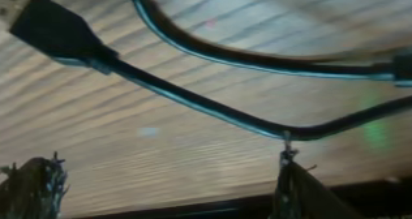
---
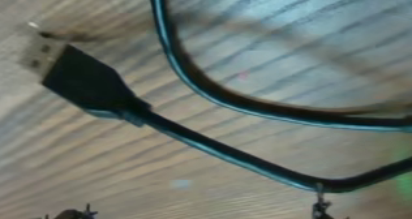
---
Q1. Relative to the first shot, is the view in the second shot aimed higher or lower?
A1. higher

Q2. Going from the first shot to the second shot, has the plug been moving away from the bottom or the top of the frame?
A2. the top

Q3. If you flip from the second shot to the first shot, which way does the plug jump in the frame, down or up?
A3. up

